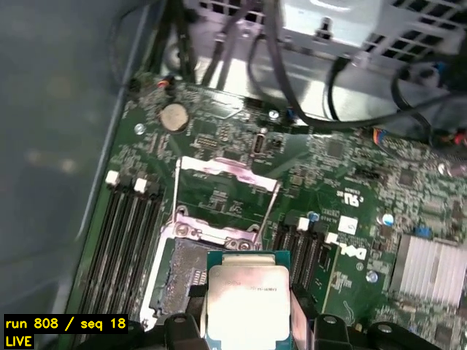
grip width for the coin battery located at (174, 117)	20 mm
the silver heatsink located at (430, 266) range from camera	204 mm
